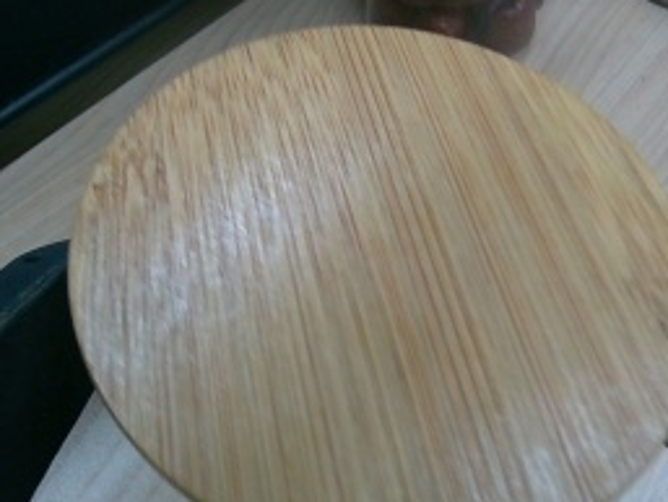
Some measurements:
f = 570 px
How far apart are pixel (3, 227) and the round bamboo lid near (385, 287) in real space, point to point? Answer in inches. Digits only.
6.1
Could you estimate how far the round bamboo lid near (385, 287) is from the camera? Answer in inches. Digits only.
2.7
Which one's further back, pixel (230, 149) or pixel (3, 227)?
pixel (3, 227)
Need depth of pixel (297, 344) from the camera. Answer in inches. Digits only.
2.5
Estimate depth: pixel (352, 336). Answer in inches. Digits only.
2.6
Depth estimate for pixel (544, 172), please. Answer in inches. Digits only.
3.2
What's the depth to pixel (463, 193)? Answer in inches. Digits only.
3.1
